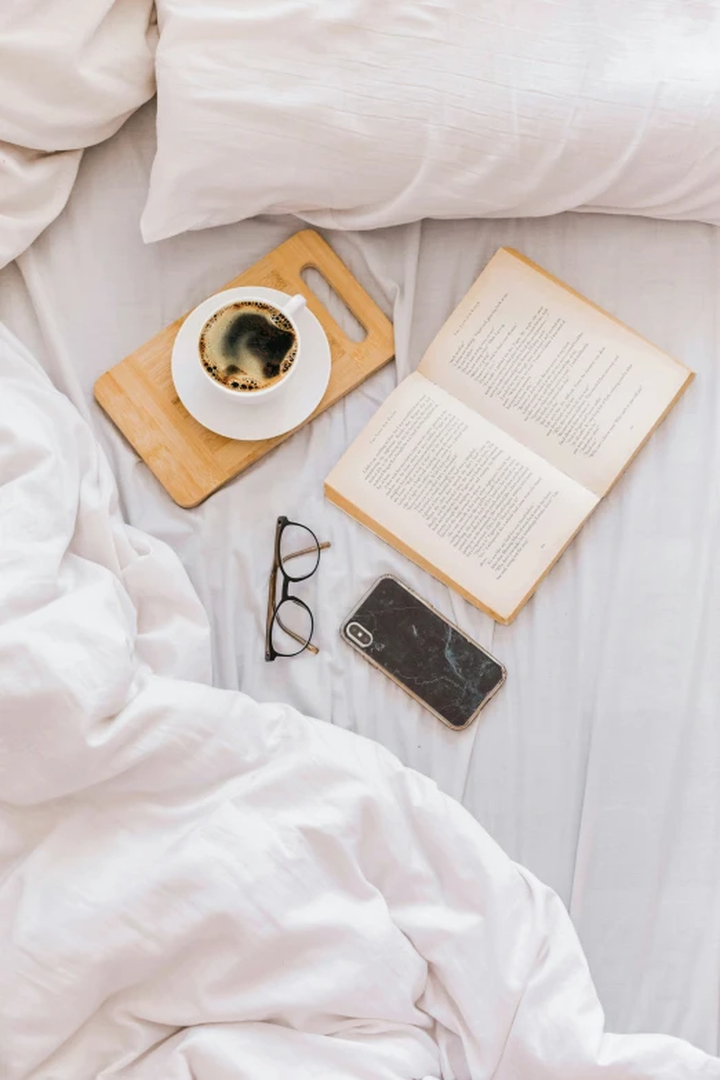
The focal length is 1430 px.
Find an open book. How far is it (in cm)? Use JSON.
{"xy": [505, 433], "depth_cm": 131.8}
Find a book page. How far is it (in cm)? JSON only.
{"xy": [555, 370], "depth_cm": 132.6}
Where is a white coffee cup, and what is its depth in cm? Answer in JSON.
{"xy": [290, 317], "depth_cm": 127.4}
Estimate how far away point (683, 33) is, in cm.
124.9
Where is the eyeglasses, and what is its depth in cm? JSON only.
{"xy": [290, 607], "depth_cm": 128.5}
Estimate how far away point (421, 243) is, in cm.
136.0
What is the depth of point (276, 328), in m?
1.270
